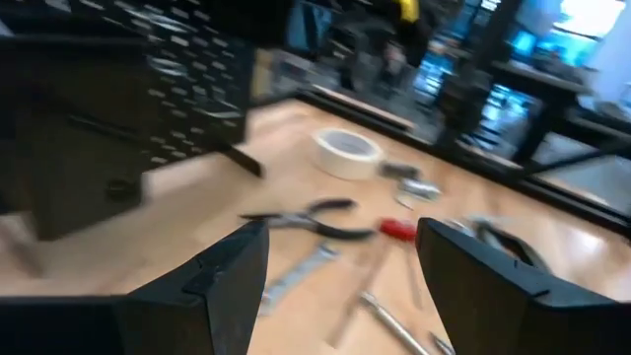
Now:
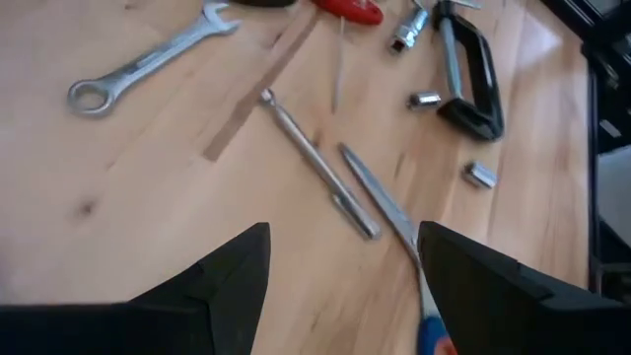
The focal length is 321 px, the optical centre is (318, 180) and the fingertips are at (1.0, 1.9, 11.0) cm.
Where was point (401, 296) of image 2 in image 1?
out of view
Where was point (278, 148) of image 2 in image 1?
[382, 337]
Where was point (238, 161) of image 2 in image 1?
[353, 348]
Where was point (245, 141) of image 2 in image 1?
[357, 333]
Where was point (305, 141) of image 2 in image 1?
[400, 328]
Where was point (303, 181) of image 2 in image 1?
out of view
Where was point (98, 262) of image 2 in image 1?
out of view
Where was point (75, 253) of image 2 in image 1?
out of view
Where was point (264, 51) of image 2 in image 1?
[358, 267]
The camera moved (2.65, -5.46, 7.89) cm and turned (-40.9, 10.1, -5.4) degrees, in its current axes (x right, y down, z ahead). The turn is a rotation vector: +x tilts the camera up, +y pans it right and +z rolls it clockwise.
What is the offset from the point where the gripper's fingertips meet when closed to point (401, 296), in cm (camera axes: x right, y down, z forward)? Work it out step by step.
Match in image 1: out of view, so can't triangulate
Depth by eye ≈ 22.6 cm
Right of the camera = (x - centre x) * depth / focal length = (401 - 318) * 22.6 / 321 = 5.8 cm
Down from the camera = (y - centre y) * depth / focal length = (296 - 180) * 22.6 / 321 = 8.2 cm
Offset = (right, down, depth) - fingertips = (5.8, 8.2, 22.6) - (1.0, 1.9, 11.0) = (4.8, 6.3, 11.6) cm
Between the fingers? no
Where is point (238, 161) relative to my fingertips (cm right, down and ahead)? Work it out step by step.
Match in image 1: (353, 348)
Lens distortion: small
Without the rotation = (353, 348) rotated by (40.9, -10.1, 5.4) degrees = (289, 104)
Parallax in y = 104 - 161 = -57 px
Pixels from centre = 104 - 180 = -76 px
Depth = (focal length * move down - pixels from centre * move ahead) / parallax = (321 * (-5.46) - (-76) * 7.89) / (-57) = (-1752.66 - (-599.64)) / (-57) = -1153.02 / (-57) = 20.2 cm
Right of the camera = (x - centre x) * depth / focal length = (238 - 318) * 20.2 / 321 = -5.0 cm
Down from the camera = (y - centre y) * depth / focal length = (161 - 180) * 20.2 / 321 = -1.2 cm
Offset = (right, down, depth) - fingertips = (-5.0, -1.2, 20.2) - (1.0, 1.9, 11.0) = (-6.0, -3.1, 9.2) cm
Between the fingers? no
